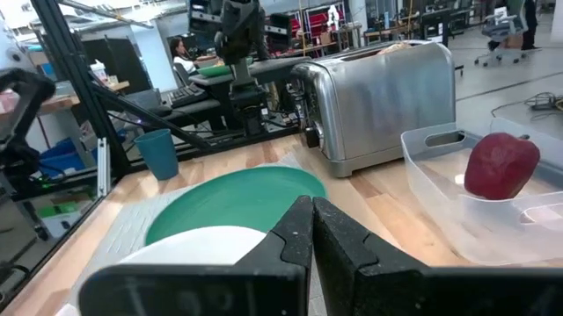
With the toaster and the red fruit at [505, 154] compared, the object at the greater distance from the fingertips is the toaster.
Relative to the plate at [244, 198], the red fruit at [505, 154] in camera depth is closer.
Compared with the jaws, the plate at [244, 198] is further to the left in the image.
